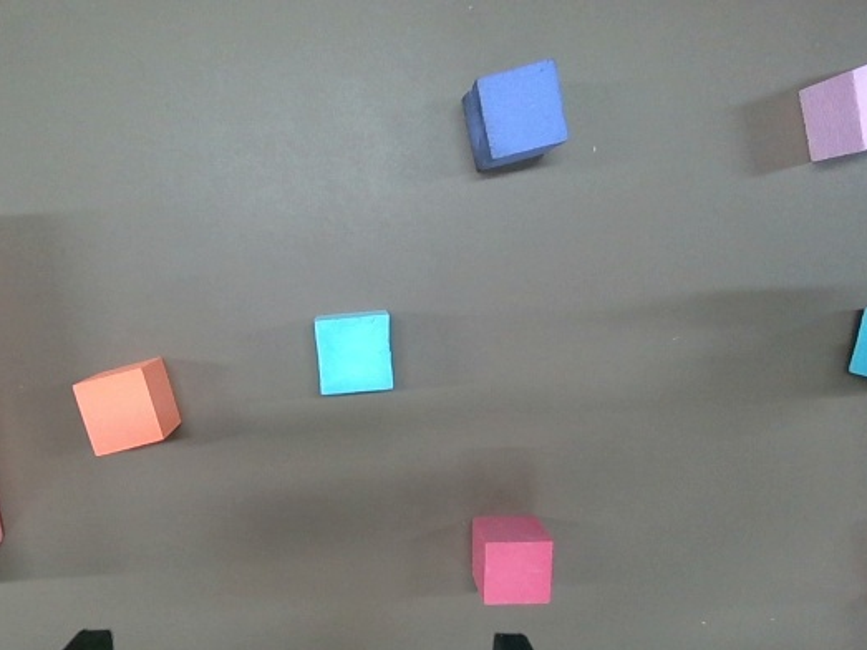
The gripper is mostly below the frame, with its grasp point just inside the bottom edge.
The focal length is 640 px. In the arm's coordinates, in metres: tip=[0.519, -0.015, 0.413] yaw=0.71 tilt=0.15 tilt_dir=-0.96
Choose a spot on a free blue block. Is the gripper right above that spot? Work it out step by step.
Free blue block: pixel (357, 352)
Spot straight below the gripper: (340, 375)
Gap right in the picture ≈ 0.013 m
Gap up in the picture ≈ 0.019 m
Picture right, in the arm's axes = (cos(yaw), sin(yaw)) = (cos(0.71), sin(0.71)) = (0.758, 0.652)
Picture up, in the arm's axes = (-sin(yaw), cos(yaw)) = (-0.652, 0.758)
Move = gap right × picture right + gap up × picture up = 0.013 × (0.758, 0.652) + 0.019 × (-0.652, 0.758) = (-0.003, 0.023) m
New position = tip + move = (0.519, -0.015) + (-0.003, 0.023) = (0.516, 0.008) m
Length of the move = √((-0.003)² + 0.023²) = 0.023 m
Lined up (within 0.02 m)? 0.023 ≥ 0.02, so no
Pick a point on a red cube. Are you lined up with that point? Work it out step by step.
Red cube: pixel (511, 559)
Spot straight below the gripper: (340, 375)
Gap right in the picture ≈ 0.143 m
Gap up in the picture ≈ -0.163 m
Picture right, in the arm's axes = (cos(yaw), sin(yaw)) = (cos(0.71), sin(0.71)) = (0.758, 0.652)
Picture up, in the arm's axes = (-sin(yaw), cos(yaw)) = (-0.652, 0.758)
Move = gap right × picture right + gap up × picture up = 0.143 × (0.758, 0.652) + (-0.163) × (-0.652, 0.758) = (0.215, -0.030) m
New position = tip + move = (0.519, -0.015) + (0.215, -0.030) = (0.734, -0.045) m
Length of the move = √(0.215² + (-0.030)²) = 0.217 m
Lined up (within 0.02 m)? 0.217 ≥ 0.02, so no
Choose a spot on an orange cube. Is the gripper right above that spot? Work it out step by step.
Orange cube: pixel (128, 407)
Spot straight below the gripper: (340, 375)
Gap right in the picture ≈ -0.171 m
Gap up in the picture ≈ -0.023 m
Picture right, in the arm's axes = (cos(yaw), sin(yaw)) = (cos(0.71), sin(0.71)) = (0.758, 0.652)
Picture up, in the arm's axes = (-sin(yaw), cos(yaw)) = (-0.652, 0.758)
Move = gap right × picture right + gap up × picture up = -0.171 × (0.758, 0.652) + (-0.023) × (-0.652, 0.758) = (-0.115, -0.129) m
New position = tip + move = (0.519, -0.015) + (-0.115, -0.129) = (0.404, -0.144) m
Length of the move = √((-0.115)² + (-0.129)²) = 0.173 m
Lined up (within 0.02 m)? 0.173 ≥ 0.02, so no
